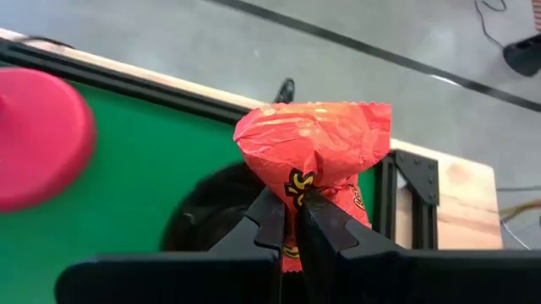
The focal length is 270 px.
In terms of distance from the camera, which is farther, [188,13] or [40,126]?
[188,13]

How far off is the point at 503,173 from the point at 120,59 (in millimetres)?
1996

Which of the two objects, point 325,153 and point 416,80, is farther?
point 416,80

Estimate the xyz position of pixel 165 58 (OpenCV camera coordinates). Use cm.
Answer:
(-49.2, -44.1, 129.8)

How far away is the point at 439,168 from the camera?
0.361 metres

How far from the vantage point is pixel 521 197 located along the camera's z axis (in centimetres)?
139.3

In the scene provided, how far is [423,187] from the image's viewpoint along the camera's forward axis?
1.092 feet

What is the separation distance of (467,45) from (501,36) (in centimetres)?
32.8

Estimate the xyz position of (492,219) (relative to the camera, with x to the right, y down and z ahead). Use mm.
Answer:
(295, 89, 359)

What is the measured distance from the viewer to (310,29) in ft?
5.077

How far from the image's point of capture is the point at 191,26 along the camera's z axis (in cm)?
139.7

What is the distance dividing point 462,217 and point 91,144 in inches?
17.71

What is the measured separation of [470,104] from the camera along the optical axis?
1.577 m

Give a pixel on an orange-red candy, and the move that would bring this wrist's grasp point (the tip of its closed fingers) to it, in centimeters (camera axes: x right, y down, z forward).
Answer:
(314, 152), offset (0.5, -1.8, -1.8)

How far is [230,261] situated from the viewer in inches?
1.38

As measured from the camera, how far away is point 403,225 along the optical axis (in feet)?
1.085

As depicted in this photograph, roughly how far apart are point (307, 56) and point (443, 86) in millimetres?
832
